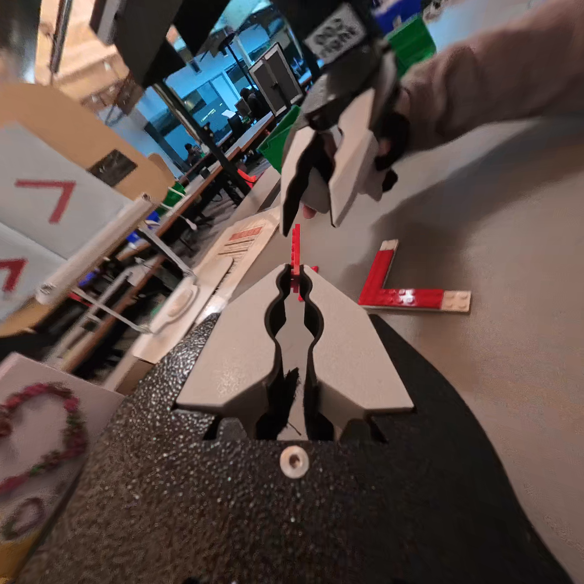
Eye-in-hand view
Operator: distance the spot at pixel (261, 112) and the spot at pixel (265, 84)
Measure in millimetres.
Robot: 3535 millimetres
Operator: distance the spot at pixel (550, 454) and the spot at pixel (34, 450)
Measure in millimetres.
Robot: 463 millimetres
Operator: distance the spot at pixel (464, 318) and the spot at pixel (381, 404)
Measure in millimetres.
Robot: 137 millimetres
